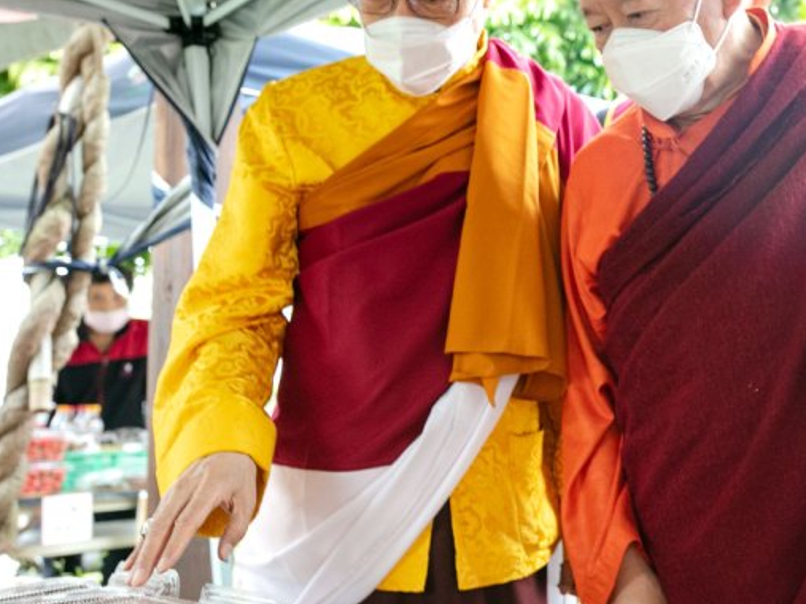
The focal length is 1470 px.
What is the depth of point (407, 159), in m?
1.56
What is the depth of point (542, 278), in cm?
152.0
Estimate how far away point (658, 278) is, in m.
1.36
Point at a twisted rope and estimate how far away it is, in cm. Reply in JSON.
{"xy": [48, 283], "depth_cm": 323.6}
